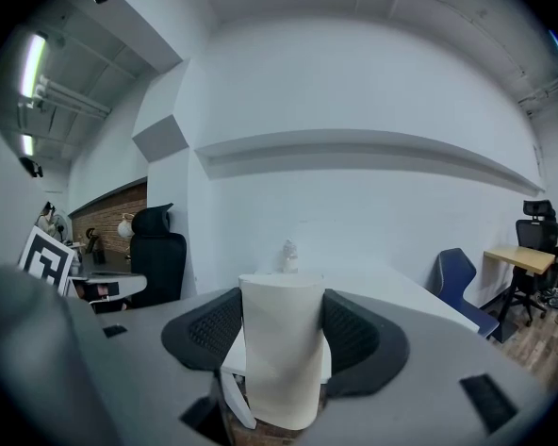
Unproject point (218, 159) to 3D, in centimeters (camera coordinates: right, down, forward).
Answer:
(-38.3, -39.6, 82.2)

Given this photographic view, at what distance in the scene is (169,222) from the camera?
2.264 feet

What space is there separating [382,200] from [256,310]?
84.8 cm

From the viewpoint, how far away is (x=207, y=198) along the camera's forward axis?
2.723 feet

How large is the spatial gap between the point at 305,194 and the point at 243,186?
1.175 ft

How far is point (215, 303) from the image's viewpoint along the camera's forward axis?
0.066 meters

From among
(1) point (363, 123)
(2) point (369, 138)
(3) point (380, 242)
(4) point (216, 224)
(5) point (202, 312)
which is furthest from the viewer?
(4) point (216, 224)

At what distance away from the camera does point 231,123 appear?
625mm

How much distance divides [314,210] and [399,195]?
0.506 metres

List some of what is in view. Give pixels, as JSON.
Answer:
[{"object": "off-white cylindrical roll", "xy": [282, 362]}]

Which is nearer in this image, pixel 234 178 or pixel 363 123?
pixel 363 123

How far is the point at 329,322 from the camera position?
7.8 cm

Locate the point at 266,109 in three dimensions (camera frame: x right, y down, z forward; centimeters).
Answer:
(-6.6, -55.0, 59.0)

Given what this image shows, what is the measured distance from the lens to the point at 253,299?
0.285 feet

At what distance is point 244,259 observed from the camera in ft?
2.725

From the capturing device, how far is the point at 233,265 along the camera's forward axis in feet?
2.779

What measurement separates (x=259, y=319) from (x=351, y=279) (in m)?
0.730

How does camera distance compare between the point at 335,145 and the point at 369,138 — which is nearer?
the point at 369,138
